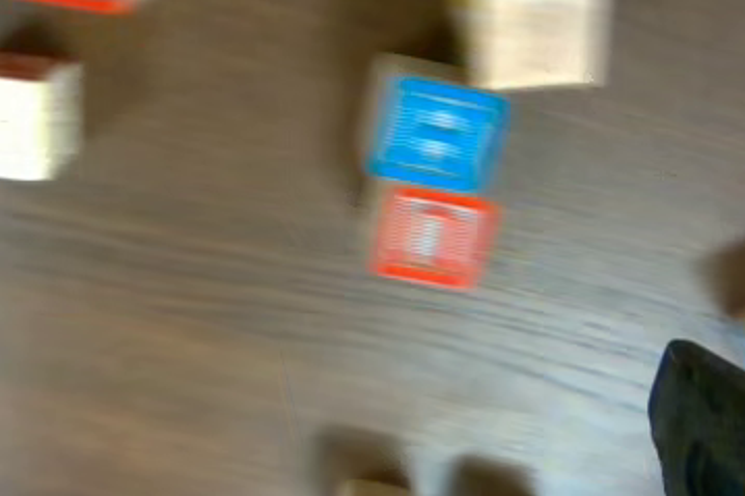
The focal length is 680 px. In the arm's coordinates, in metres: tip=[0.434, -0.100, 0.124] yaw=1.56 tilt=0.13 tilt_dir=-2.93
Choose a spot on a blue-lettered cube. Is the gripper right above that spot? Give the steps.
Blue-lettered cube: at (436, 125)
Spot straight below the gripper: (288, 127)
Error right in the image ≈ 0.041 m
Error up in the image ≈ 0.011 m
Image right, in the arm's axes = (cos(yaw), sin(yaw)) = (cos(1.56), sin(1.56)) = (0.011, 1.000)
Image up, in the arm's axes = (-sin(yaw), cos(yaw)) = (-1.000, 0.011)
Move = error right × image right + error up × image up = 0.041 × (0.011, 1.000) + 0.011 × (-1.000, 0.011) = (-0.011, 0.041) m
Goal = tip + move = (0.434, -0.100) + (-0.011, 0.041) = (0.423, -0.059) m
Length of the move = √((-0.011)² + 0.041²) = 0.042 m
Lined up (within 0.02 m)? 0.042 ≥ 0.02, so no
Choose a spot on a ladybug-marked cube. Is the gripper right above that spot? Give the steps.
Ladybug-marked cube: at (9, 96)
Spot straight below the gripper: (288, 127)
Error right in the image ≈ -0.078 m
Error up in the image ≈ 0.017 m
Image right, in the arm's axes = (cos(yaw), sin(yaw)) = (cos(1.56), sin(1.56)) = (0.011, 1.000)
Image up, in the arm's axes = (-sin(yaw), cos(yaw)) = (-1.000, 0.011)
Move = error right × image right + error up × image up = -0.078 × (0.011, 1.000) + 0.017 × (-1.000, 0.011) = (-0.018, -0.078) m
Goal = tip + move = (0.434, -0.100) + (-0.018, -0.078) = (0.416, -0.178) m
Length of the move = √((-0.018)² + (-0.078)²) = 0.080 m
Lined up (within 0.02 m)? 0.080 ≥ 0.02, so no
